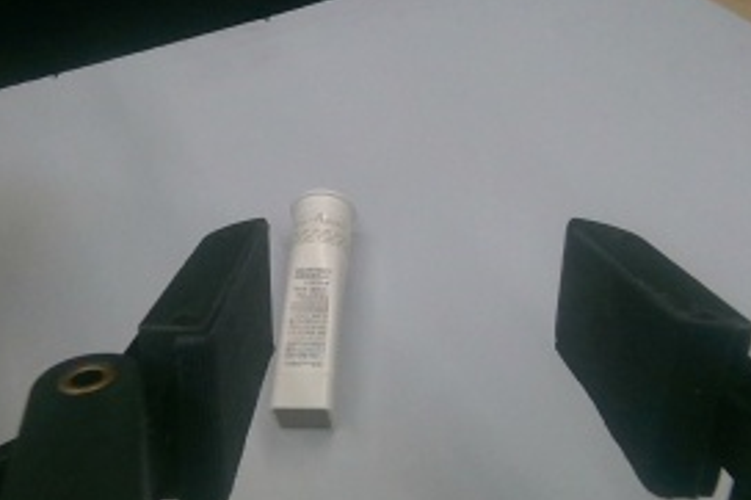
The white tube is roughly 1.9 centimetres across.
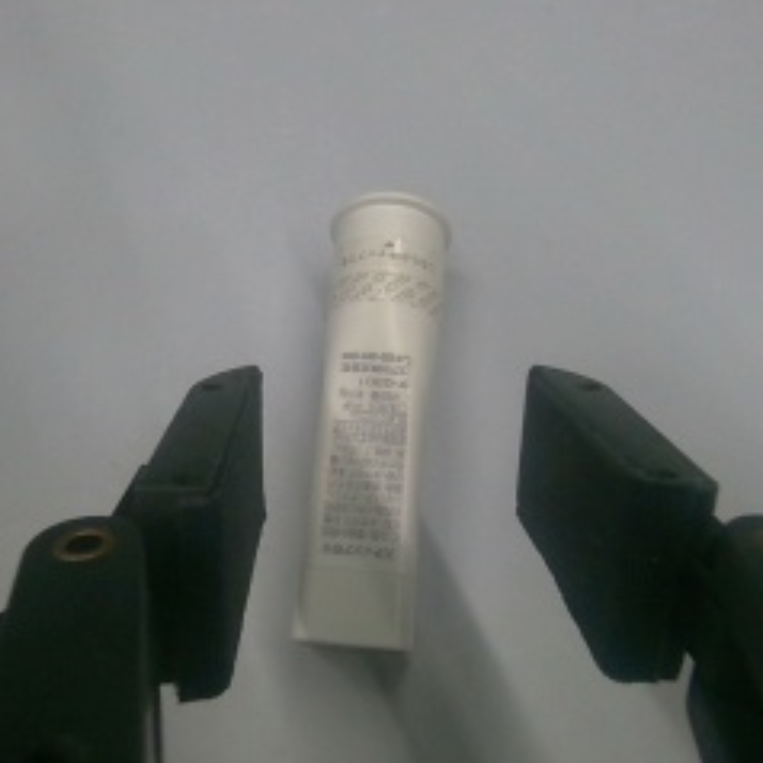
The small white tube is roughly 1.8 centimetres across.
